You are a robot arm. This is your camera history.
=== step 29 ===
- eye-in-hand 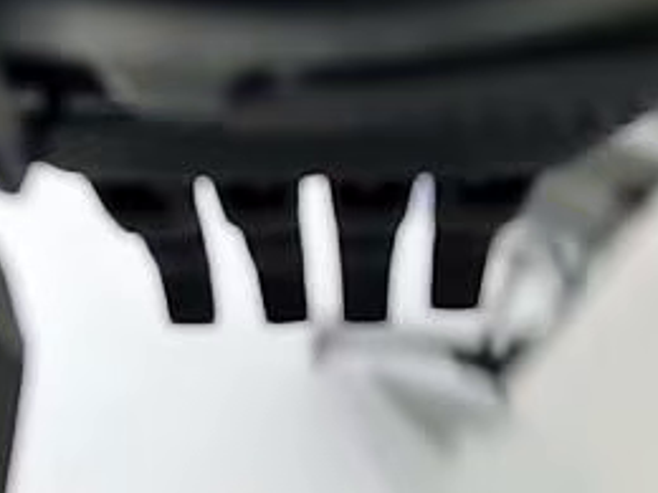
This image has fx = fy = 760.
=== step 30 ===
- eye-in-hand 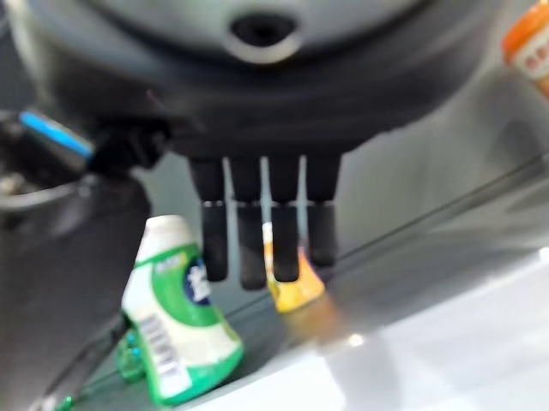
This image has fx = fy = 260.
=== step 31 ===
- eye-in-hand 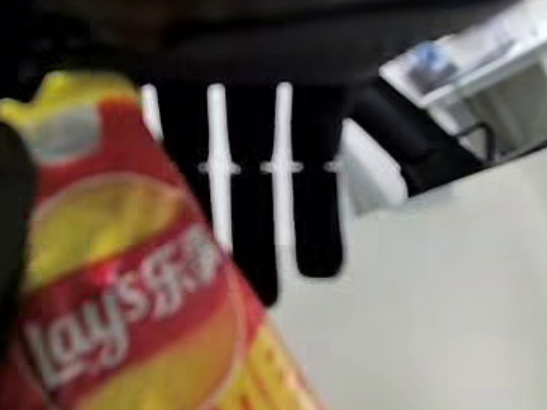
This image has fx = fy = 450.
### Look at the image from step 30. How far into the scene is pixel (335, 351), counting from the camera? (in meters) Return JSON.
{"value_m": 0.090}

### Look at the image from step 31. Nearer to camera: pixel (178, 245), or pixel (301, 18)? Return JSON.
{"value": "pixel (301, 18)"}

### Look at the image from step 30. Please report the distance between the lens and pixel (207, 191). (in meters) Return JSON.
{"value_m": 0.127}

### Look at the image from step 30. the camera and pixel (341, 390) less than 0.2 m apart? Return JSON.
{"value": true}

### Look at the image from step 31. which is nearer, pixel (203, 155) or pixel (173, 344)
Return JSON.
{"value": "pixel (173, 344)"}

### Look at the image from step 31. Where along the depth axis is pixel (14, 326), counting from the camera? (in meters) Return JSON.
{"value_m": 0.092}

